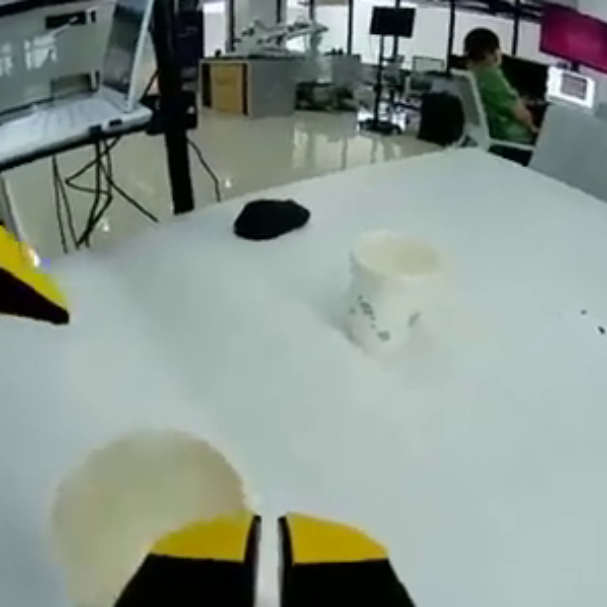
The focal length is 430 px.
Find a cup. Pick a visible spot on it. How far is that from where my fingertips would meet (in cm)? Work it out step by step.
Where the fingertips would meet: pixel (300, 478), depth ≈ 12.8 cm
Cup: pixel (394, 264), depth ≈ 31.8 cm
Ahead = object depth - fingertip depth = 31.8 - 12.8 = 19.0 cm
Right of the fingertips ≈ 8.9 cm
Down from the fingertips ≈ -8.7 cm
Total distance = sqrt(ahead^2 + right^2 + down^2) = sqrt(19.0^2 + 8.9^2 + (-8.7)^2) = 22.7 cm
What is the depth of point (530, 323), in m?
0.38
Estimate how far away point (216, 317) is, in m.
0.39
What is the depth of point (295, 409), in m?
0.30
